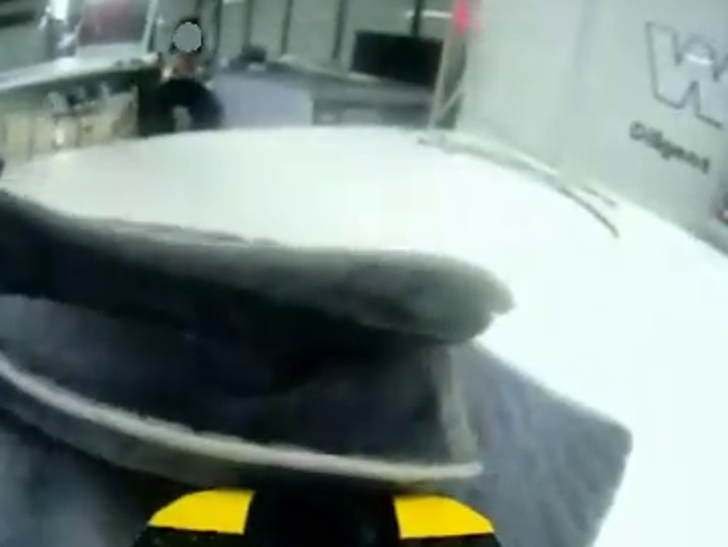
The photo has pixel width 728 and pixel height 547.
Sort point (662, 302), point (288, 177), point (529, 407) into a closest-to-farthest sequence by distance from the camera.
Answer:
1. point (529, 407)
2. point (662, 302)
3. point (288, 177)

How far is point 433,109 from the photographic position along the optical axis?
2.63 metres

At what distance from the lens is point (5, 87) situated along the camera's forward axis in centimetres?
34.8

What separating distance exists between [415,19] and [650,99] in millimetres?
2185

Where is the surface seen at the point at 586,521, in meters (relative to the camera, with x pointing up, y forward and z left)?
(-0.100, 0.138, -0.096)

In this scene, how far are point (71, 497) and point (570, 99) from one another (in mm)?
2718

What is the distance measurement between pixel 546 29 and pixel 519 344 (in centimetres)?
256.8

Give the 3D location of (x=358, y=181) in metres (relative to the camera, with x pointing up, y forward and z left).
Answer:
(0.107, 0.495, 0.004)

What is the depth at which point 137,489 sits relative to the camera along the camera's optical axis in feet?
0.36

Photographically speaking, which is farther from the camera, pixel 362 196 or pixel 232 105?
pixel 232 105

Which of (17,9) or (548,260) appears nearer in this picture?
(548,260)

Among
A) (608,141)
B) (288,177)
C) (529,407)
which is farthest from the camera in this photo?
(608,141)

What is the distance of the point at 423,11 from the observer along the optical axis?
3.20 meters

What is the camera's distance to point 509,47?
2.27 metres

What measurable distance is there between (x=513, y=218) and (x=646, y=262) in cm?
19.7

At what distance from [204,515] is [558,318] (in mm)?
281

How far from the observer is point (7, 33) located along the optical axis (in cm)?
273.0

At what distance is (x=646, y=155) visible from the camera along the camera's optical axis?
6.670 feet

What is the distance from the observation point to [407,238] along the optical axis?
369mm

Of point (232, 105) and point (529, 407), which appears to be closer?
point (529, 407)

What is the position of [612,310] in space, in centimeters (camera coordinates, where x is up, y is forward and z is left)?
(-2.9, 32.5, -21.7)

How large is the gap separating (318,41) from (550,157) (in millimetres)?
2880

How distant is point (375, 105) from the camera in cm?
235.6
